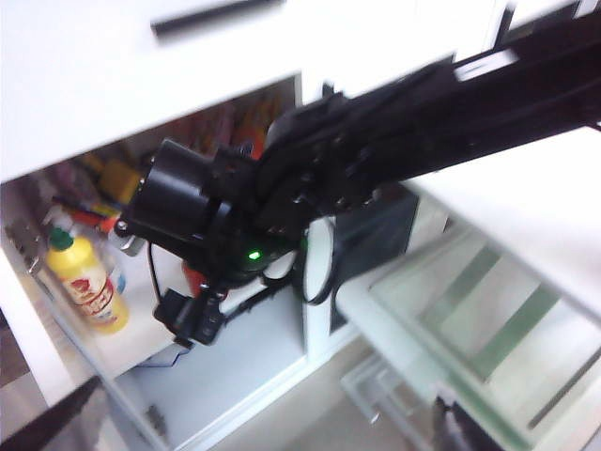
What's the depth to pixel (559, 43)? 21.3 centimeters
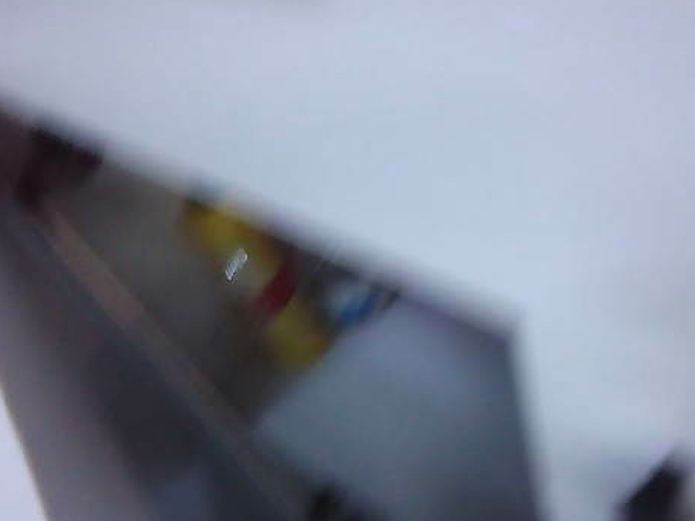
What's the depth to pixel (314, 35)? 12.2 centimeters
